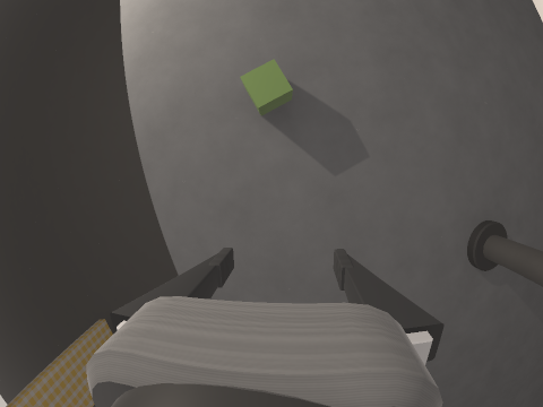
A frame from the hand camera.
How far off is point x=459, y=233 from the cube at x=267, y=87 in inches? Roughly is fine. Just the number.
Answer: 15
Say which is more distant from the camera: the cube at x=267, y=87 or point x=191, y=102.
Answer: point x=191, y=102
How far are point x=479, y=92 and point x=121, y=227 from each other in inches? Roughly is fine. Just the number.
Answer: 56
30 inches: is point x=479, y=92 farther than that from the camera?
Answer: No.
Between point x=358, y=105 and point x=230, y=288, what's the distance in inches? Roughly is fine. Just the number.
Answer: 13
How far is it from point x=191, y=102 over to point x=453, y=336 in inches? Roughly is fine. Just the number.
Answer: 24
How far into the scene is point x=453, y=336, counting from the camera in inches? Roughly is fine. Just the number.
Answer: 15
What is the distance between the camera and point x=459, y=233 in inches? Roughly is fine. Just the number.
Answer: 14
